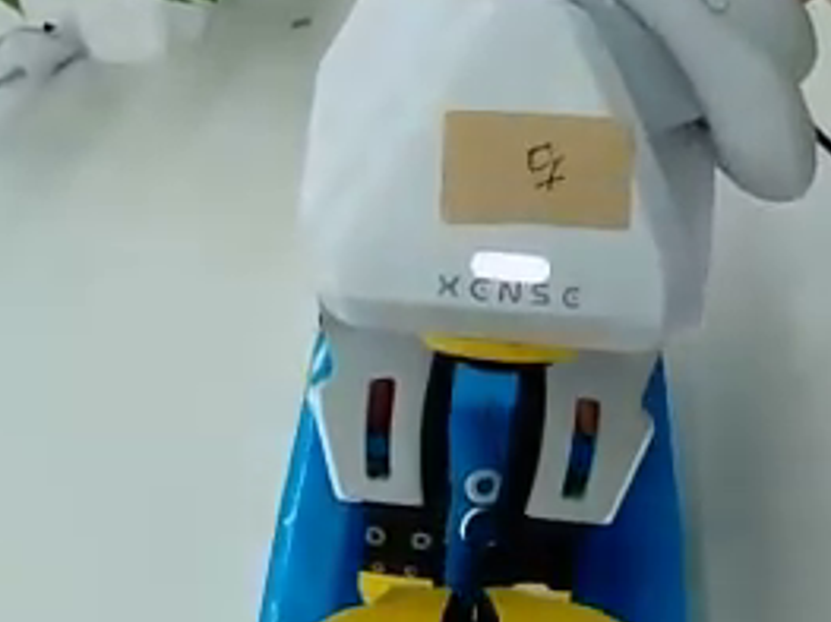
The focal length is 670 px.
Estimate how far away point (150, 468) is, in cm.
25.7
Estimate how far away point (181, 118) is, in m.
0.430
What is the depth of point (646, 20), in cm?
8.7
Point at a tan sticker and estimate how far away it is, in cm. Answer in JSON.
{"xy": [519, 168], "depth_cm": 8.8}
